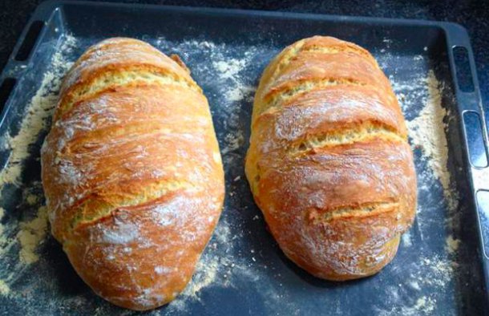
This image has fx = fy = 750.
Looking at this photo, what's the depth of the oven-baked bread at pixel (133,172) in mm?
682
Nearer to camera: pixel (137,87), or pixel (165,42)?
pixel (137,87)
How far away from the viewer does pixel (476,11) sit in mm?
945
Along the viewing direction, how far away is pixel (387,193) in mm?
699
